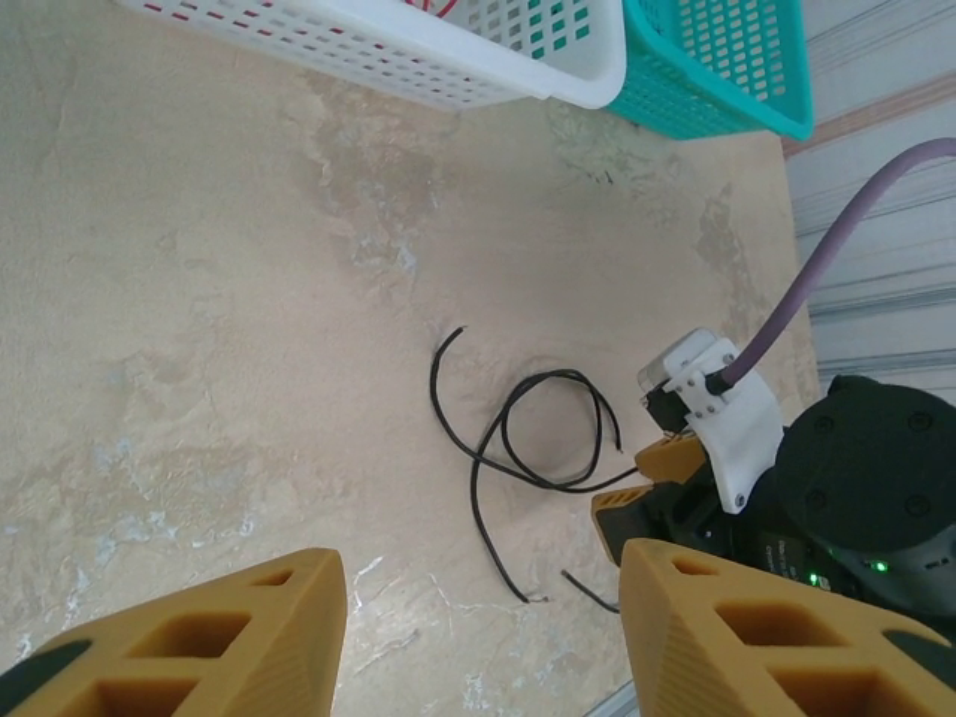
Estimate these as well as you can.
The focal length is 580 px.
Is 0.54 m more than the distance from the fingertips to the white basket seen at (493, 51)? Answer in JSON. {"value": true}
